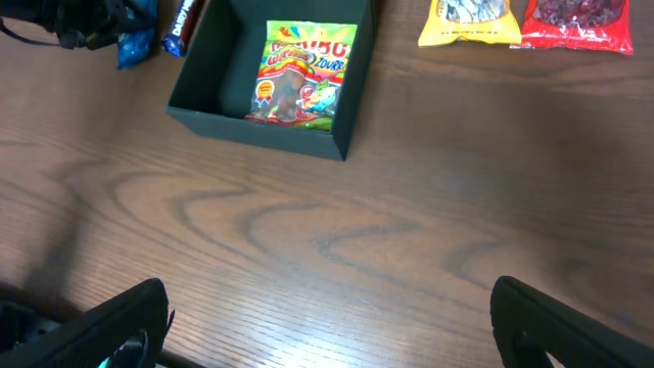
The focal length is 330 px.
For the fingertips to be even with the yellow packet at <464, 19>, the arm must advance 35.9cm.
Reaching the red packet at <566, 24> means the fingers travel 26.4cm right, 8.0cm up and 33.1cm forward.
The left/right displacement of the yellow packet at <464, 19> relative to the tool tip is 16.2cm right.
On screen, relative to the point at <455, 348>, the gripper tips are higher.
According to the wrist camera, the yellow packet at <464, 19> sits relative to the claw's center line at 8.4cm up.
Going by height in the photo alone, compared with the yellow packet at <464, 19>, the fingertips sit lower.
